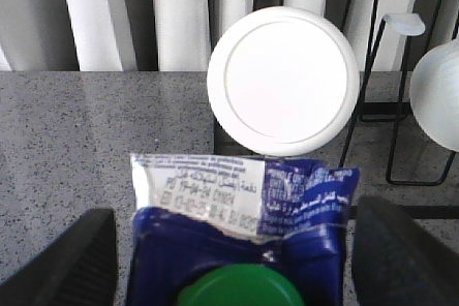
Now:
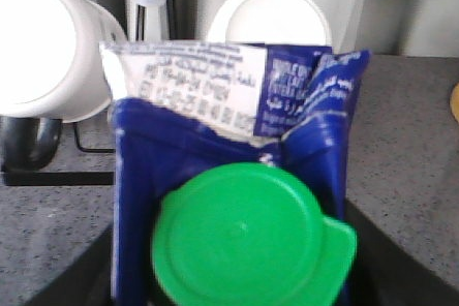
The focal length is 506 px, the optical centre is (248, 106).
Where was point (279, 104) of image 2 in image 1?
moved
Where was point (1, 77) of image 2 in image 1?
[270, 114]
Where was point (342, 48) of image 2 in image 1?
out of view
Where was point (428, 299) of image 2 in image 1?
on the gripper
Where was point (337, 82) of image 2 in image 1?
moved
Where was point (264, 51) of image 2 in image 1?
moved
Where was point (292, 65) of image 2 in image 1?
moved
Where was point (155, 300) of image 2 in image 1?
on the gripper
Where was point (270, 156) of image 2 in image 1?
moved
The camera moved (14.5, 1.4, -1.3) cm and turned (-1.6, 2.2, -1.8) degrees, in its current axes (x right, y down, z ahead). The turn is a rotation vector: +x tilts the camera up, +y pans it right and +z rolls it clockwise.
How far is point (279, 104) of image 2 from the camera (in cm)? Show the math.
Match in image 1: it moved, so can't triangulate
Depth: about 9.9 cm
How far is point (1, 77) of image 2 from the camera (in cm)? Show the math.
Match in image 1: (270, 114)
Lens distortion: small
Without the rotation = (270, 114) rotated by (1.6, -2.2, 1.8) degrees = (251, 100)
Parallax in x = 251 - 1 = 250 px
Pixels from centre = 251 - 248 = 3 px
Depth = (focal length * move right - pixels from centre * move ahead) / parallax = (506 * 14.5 - 3 * (-1.3)) / 250 = (7337 - (-3.9)) / 250 = 7340.9 / 250 = 29.4 cm
